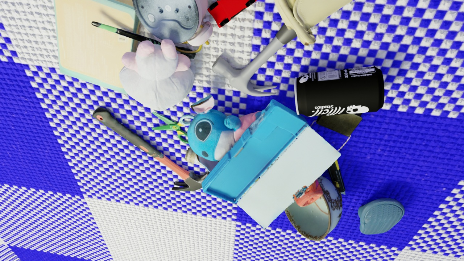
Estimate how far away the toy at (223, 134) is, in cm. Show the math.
Opposite edges: (260, 111), (208, 171)
Real size ≈ 16.8 cm
Size in the image = √((260 − 208)² + (171 − 111)²) = 79 px
Focal length ≈ 330 px
Depth = focal length × real size / size in the image = 330 × 16.8 / 79 = 70.2 cm
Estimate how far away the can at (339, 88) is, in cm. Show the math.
Opposite edges: (295, 97), (384, 88)
Real size ≈ 16.2 cm
Size in the image = √((384 − 295)² + (97 − 88)²) = 89 px
Depth = focal length × real size / size in the image = 330 × 16.2 / 89 = 60.1 cm
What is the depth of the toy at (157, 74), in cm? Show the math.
Opposite edges: (119, 74), (193, 74)
Real size ≈ 13.5 cm
Size in the image = 193 − 119 = 74 px
Depth = focal length × real size / size in the image = 330 × 13.5 / 74 = 60.2 cm
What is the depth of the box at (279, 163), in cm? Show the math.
Opposite edges: (303, 118), (232, 203)
Real size ≈ 22.5 cm
Size in the image = √((303 − 232)² + (203 − 118)²) = 111 px
Depth = focal length × real size / size in the image = 330 × 22.5 / 111 = 66.9 cm
